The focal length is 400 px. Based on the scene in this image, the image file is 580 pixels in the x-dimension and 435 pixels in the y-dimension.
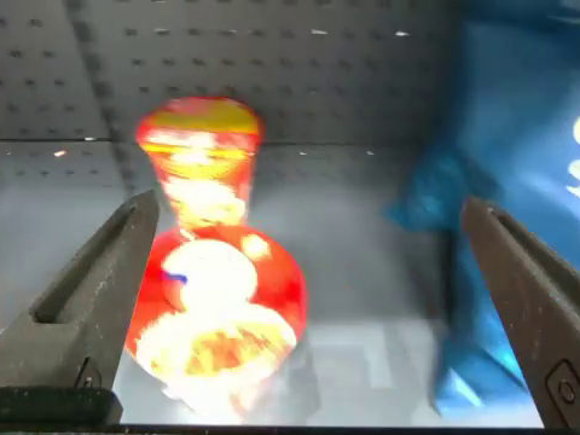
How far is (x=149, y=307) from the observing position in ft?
0.786

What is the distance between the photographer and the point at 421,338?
0.312 meters

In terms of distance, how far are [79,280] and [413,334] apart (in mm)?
283

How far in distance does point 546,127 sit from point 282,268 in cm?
19.8

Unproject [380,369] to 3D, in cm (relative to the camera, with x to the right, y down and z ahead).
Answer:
(6.8, 11.5, 29.4)

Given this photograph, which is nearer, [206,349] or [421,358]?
[206,349]

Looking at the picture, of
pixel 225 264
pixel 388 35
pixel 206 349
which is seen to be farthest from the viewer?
pixel 388 35

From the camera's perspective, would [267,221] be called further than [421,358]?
Yes

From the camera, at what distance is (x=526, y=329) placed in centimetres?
9.3

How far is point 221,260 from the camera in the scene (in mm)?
267

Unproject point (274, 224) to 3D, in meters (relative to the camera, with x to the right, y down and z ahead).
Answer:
(-0.014, 0.007, 0.393)

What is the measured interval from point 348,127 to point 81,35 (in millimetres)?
265

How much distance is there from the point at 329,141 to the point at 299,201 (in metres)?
0.079

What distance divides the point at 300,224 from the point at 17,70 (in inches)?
11.04

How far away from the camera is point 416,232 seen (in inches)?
15.17

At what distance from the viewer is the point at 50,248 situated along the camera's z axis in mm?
369

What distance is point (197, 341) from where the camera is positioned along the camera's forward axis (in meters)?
0.202

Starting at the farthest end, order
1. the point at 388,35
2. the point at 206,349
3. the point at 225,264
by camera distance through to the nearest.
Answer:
the point at 388,35, the point at 225,264, the point at 206,349

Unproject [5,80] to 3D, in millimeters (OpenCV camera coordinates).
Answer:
(-240, -116, 325)

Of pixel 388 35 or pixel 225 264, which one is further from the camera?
pixel 388 35

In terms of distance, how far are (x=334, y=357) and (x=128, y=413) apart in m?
0.152

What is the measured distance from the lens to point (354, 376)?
29.0cm

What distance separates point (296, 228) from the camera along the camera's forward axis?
1.278ft
